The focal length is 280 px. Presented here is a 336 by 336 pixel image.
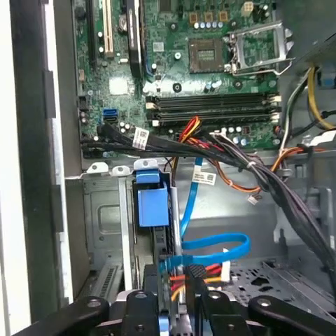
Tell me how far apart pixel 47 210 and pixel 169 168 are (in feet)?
0.482

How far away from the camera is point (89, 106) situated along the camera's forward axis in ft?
1.082

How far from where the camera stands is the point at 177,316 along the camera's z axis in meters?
0.207

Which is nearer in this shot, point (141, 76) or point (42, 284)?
point (42, 284)

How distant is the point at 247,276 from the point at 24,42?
0.321 m

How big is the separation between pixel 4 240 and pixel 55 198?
224 mm

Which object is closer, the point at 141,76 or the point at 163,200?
the point at 163,200

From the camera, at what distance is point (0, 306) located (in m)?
0.341

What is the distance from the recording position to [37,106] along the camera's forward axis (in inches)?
6.91

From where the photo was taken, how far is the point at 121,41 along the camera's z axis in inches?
13.03

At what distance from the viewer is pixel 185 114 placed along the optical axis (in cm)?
33.2

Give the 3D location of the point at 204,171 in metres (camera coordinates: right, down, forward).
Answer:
(0.041, 0.004, 0.314)

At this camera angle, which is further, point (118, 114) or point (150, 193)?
point (118, 114)

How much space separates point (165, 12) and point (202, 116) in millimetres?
139

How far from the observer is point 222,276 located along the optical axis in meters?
0.216

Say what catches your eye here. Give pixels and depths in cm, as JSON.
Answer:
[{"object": "grey cage", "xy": [101, 220], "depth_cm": 34.5}]

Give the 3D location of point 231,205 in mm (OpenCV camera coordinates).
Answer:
(81, 48, 360)

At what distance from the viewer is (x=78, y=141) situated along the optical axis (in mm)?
319
